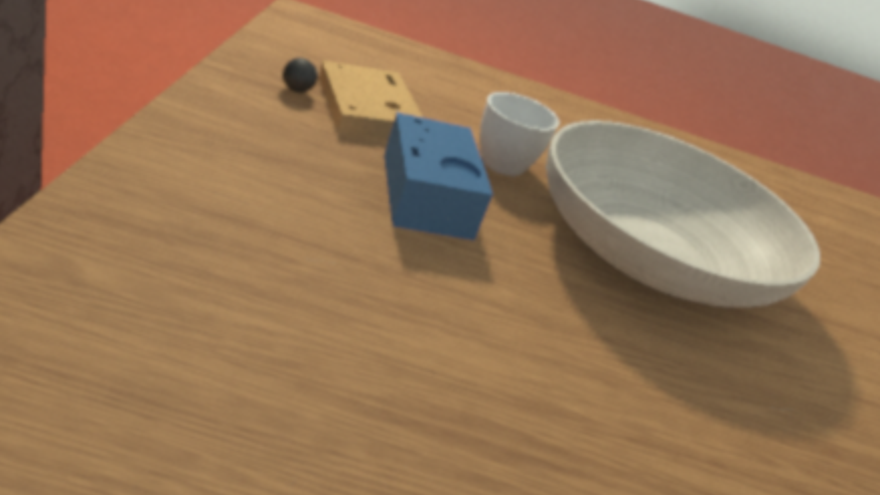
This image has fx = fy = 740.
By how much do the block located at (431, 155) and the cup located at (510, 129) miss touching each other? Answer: 2.9 cm
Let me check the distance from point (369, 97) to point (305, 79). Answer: 6.8 cm
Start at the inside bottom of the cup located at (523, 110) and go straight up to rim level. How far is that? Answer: 5.6 cm
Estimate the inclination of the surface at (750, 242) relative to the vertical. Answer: 53 deg
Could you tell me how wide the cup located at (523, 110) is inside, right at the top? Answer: 7.2 cm
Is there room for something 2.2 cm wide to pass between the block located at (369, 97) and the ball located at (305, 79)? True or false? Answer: false
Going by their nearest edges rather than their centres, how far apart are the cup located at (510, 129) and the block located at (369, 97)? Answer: 5.4 cm
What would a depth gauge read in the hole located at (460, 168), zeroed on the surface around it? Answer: 0.6 cm
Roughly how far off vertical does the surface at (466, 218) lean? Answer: 0 deg
